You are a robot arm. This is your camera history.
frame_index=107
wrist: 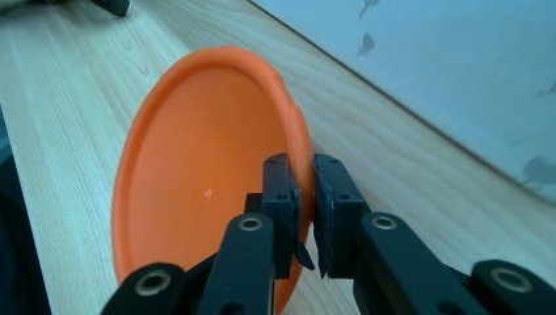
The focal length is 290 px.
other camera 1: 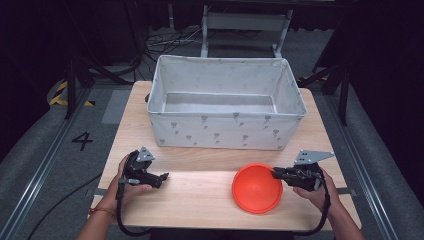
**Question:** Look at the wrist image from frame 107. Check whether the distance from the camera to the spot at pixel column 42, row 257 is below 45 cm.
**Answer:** yep

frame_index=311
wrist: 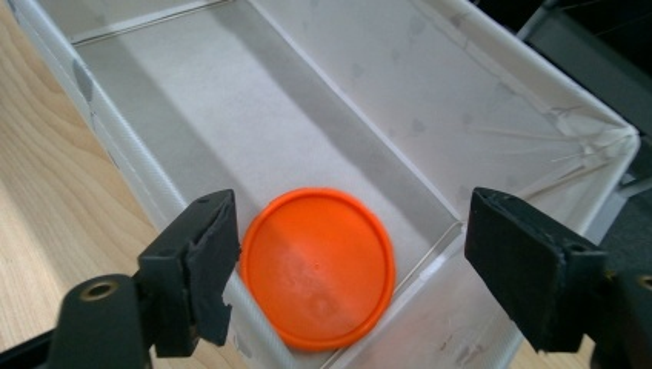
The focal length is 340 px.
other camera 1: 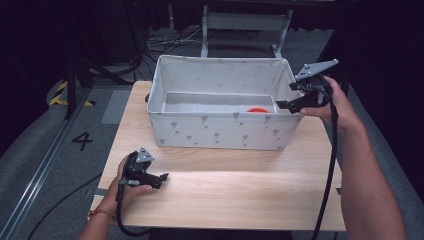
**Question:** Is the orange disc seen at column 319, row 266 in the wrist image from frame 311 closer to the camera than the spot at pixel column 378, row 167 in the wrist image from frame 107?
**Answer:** nope

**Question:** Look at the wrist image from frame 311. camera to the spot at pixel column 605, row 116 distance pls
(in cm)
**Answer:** roughly 24.1 cm

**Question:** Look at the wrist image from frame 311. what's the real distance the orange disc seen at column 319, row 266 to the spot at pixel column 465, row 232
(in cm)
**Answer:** roughly 17.8 cm

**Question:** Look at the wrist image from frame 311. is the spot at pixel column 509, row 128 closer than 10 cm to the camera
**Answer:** nope

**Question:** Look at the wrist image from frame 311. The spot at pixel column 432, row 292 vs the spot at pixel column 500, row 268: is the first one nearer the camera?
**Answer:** nope

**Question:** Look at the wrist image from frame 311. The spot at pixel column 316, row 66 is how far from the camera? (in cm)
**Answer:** roughly 44.7 cm

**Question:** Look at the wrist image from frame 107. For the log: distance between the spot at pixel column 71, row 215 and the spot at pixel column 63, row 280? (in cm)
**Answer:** roughly 4.3 cm

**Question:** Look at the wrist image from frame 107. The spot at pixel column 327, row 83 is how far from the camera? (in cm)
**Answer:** roughly 23.5 cm

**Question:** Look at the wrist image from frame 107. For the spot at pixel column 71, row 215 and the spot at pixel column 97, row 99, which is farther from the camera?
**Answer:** the spot at pixel column 97, row 99

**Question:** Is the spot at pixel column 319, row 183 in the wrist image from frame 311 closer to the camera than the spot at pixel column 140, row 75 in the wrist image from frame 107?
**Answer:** nope

